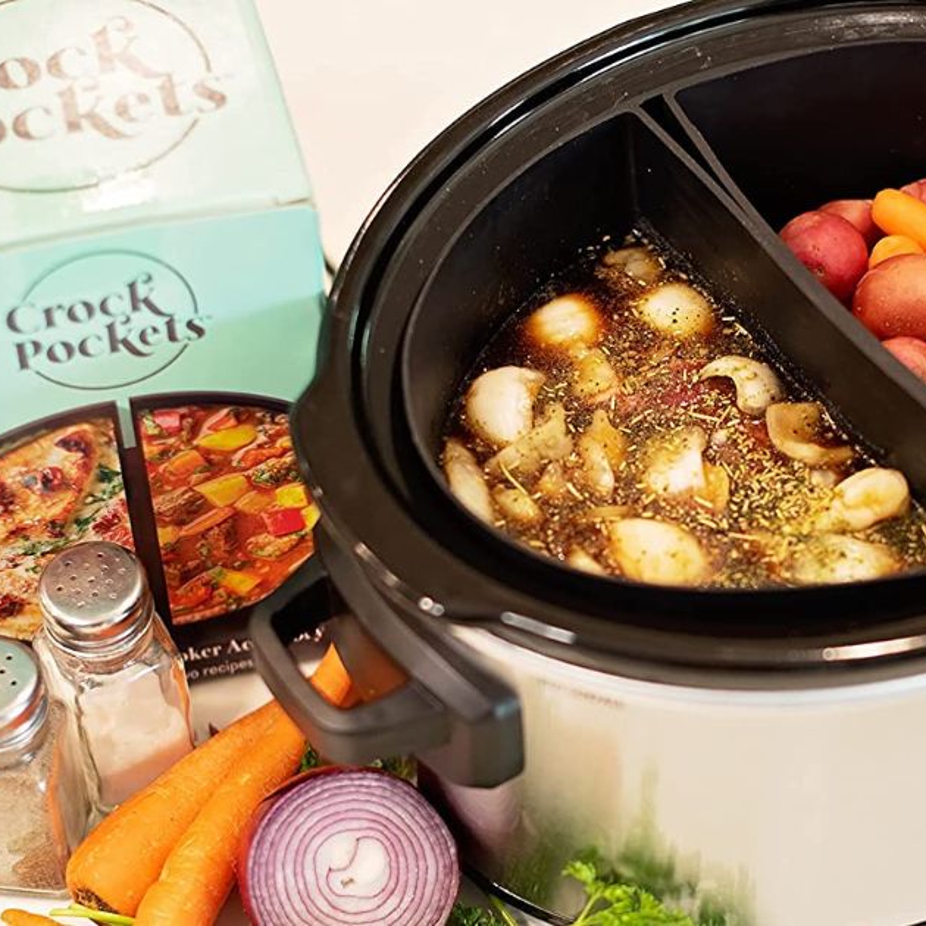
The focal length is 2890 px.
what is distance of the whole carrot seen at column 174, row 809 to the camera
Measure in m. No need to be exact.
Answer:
1.02 m
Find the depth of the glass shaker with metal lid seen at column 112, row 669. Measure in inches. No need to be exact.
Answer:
39 in
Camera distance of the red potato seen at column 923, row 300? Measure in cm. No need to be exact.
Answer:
105 cm
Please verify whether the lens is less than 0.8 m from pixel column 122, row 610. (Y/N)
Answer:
N
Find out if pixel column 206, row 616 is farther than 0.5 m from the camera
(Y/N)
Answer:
Y
